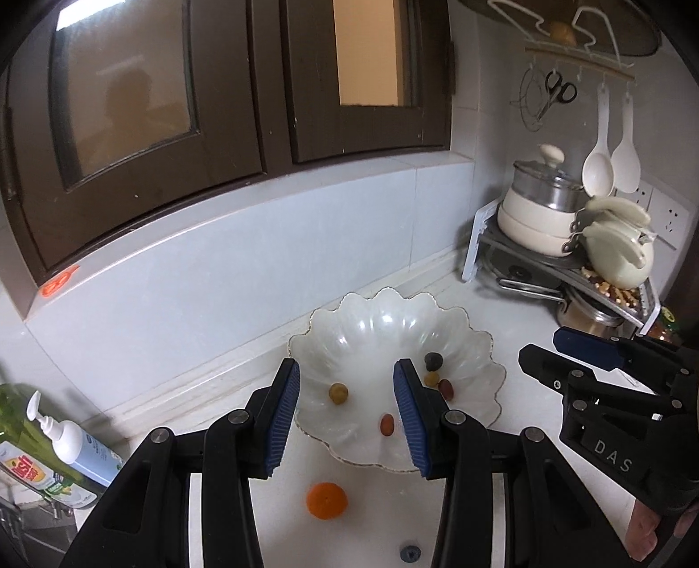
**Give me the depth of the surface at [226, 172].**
approximately 30.0 cm

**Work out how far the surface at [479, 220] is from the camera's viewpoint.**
approximately 45.1 cm

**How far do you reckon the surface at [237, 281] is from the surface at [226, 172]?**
approximately 14.0 cm

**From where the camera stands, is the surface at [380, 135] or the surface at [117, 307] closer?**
the surface at [117, 307]

